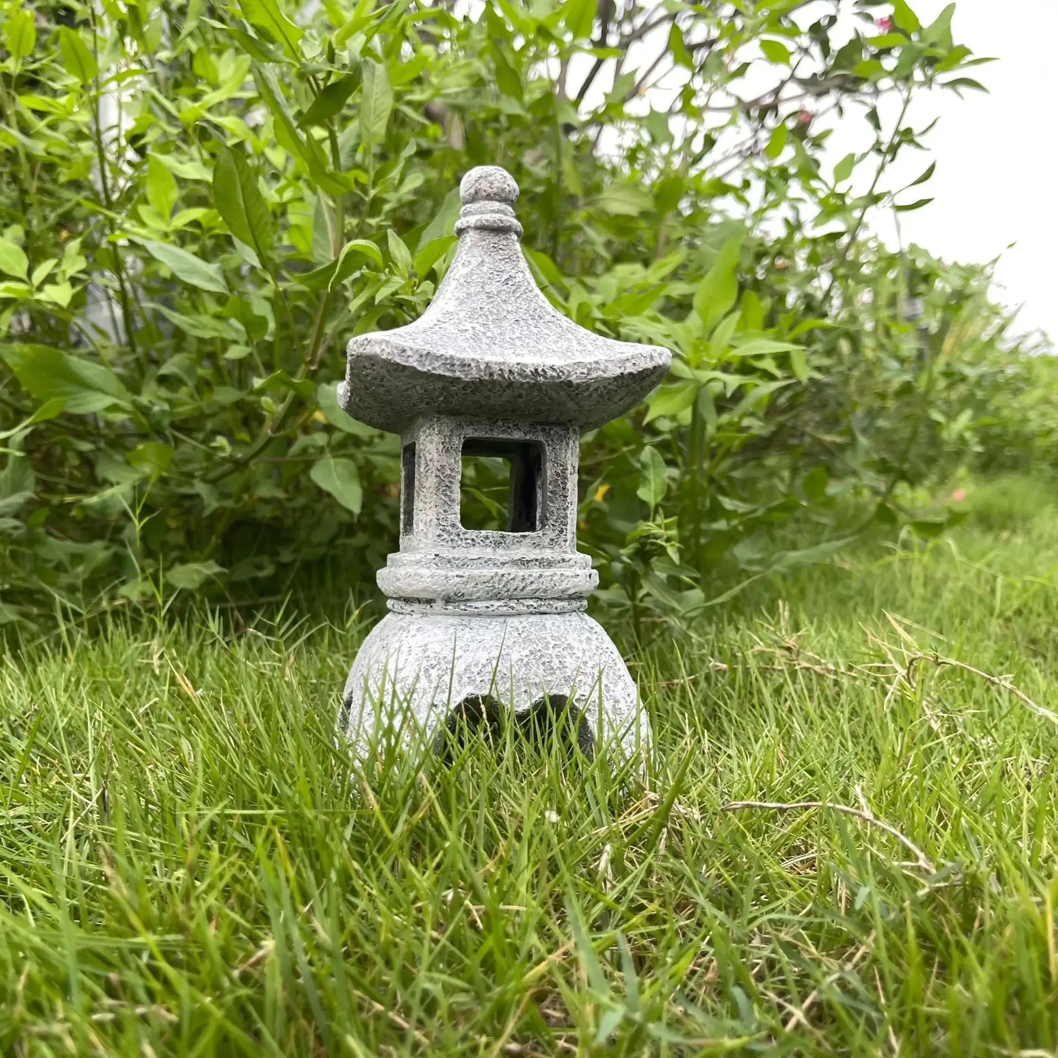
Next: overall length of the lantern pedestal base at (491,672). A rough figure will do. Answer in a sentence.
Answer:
My estimate is 125 mm.
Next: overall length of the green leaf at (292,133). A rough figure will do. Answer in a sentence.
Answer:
My estimate is 70 mm.
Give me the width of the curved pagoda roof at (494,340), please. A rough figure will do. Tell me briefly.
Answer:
About 139 mm, judging by the image.
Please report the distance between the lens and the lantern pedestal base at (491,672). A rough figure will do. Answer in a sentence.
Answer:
I'd say 589 mm.
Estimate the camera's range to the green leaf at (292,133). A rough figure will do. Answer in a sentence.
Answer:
It's 591 mm away.
